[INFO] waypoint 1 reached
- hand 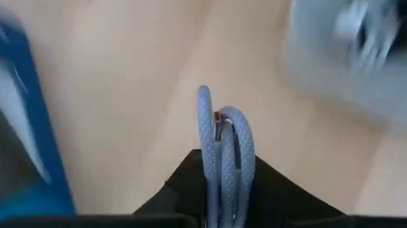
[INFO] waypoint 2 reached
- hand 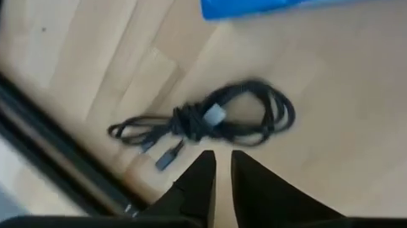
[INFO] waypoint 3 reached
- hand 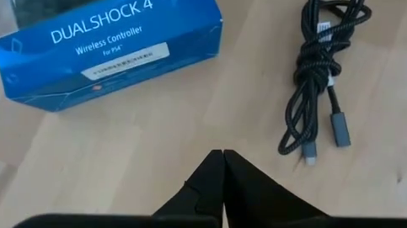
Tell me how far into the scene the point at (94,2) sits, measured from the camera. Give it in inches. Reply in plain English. Around 7.9 inches.
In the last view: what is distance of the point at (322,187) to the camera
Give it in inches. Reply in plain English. Depth: 9.7 inches.
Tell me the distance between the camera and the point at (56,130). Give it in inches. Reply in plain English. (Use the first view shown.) The depth is 8.0 inches.
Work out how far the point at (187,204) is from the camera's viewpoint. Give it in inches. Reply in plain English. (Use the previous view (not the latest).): About 2.5 inches.
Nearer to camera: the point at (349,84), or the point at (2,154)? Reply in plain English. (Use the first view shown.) Looks like the point at (2,154).
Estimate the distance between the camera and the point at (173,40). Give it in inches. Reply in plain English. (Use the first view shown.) Roughly 8.1 inches from the viewpoint.
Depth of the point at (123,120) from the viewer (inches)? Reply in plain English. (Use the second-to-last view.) About 11.8 inches.
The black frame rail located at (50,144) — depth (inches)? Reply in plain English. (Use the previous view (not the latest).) 12.5 inches.
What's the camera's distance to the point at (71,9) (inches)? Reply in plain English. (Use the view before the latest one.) The point at (71,9) sits about 11.1 inches away.
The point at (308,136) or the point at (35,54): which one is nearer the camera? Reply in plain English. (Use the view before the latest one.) That's the point at (308,136).
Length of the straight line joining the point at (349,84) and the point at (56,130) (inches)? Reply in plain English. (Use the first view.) About 8.5 inches, straight-line.
